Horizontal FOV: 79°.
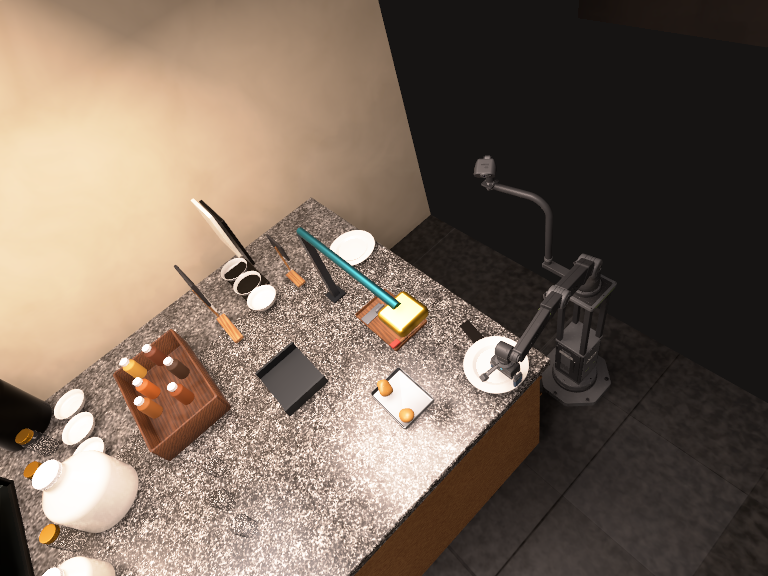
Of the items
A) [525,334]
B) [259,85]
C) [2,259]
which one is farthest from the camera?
[259,85]

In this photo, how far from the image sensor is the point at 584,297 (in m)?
2.048

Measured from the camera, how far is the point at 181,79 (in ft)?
7.158

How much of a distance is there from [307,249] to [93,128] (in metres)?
1.095

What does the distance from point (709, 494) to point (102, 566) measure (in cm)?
269.7

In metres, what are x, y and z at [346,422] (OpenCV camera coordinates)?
(-0.155, 0.555, 1.903)

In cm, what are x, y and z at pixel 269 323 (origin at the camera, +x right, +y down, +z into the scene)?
(-58.1, 18.0, 233.9)

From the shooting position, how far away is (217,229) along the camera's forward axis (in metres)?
2.170

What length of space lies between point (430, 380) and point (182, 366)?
3.672 feet

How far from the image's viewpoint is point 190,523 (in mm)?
1813

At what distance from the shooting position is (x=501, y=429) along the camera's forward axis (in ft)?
6.512

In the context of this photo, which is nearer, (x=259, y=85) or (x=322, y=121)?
(x=259, y=85)

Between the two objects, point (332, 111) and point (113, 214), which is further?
point (332, 111)

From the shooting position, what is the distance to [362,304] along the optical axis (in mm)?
2259

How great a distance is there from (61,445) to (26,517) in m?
0.315

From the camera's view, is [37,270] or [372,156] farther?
[372,156]

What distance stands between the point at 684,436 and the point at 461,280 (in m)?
1.647

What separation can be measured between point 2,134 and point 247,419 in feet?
5.022

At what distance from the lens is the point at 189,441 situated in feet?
6.609

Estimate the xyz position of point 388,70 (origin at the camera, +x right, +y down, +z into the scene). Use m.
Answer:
(0.029, -1.379, 2.922)

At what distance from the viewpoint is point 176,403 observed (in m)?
2.175

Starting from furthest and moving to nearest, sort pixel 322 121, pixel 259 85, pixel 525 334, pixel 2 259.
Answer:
pixel 322 121
pixel 259 85
pixel 2 259
pixel 525 334

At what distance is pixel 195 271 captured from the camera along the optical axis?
2736 millimetres
